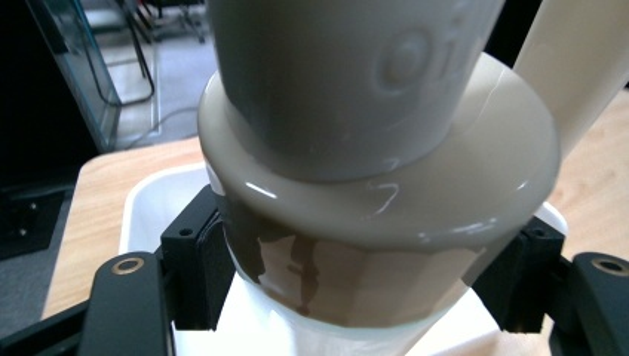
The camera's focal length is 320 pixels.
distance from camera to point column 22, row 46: 47.9 inches
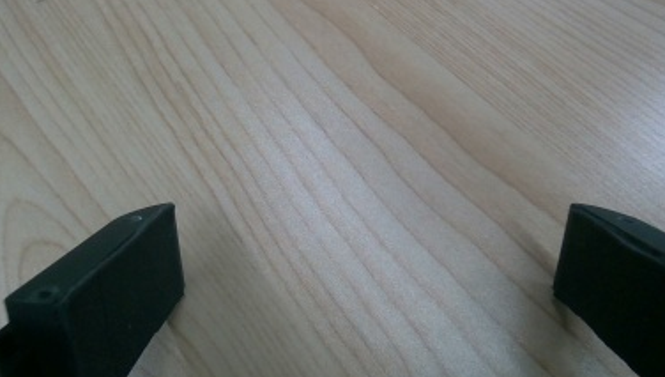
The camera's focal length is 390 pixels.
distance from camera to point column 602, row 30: 5.4 inches
